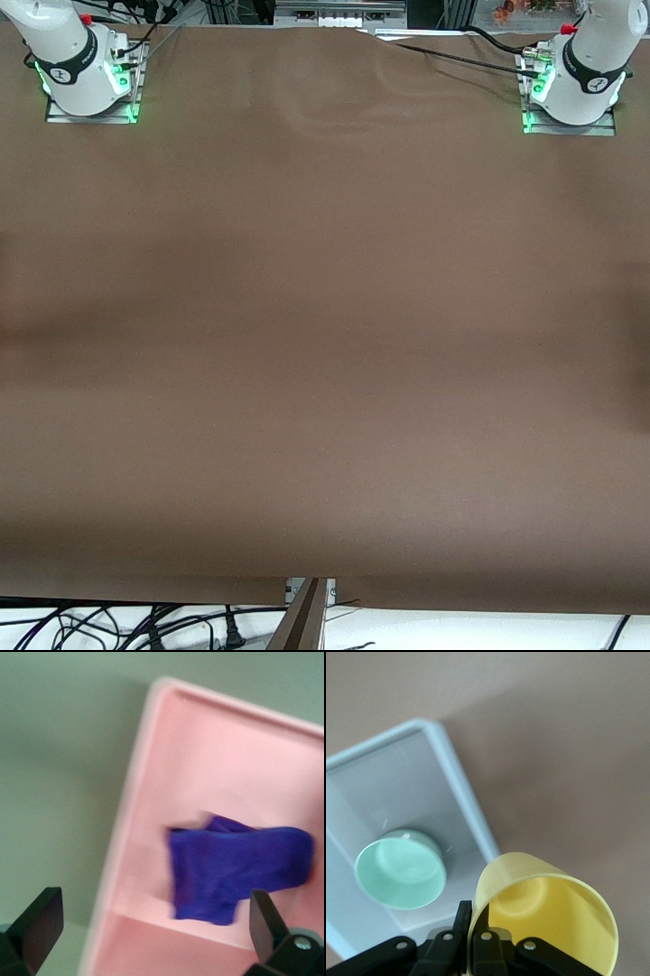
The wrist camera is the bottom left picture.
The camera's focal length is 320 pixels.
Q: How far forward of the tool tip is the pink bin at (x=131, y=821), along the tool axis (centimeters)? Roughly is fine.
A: That'd be 13 centimeters.
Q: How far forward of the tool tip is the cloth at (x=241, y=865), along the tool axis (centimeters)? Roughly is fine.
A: That'd be 21 centimeters.
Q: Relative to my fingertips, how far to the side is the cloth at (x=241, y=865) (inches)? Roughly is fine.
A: It comes to 3 inches to the right.
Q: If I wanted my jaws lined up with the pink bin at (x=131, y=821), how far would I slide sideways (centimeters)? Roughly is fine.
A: Best guess: 3 centimeters to the left.
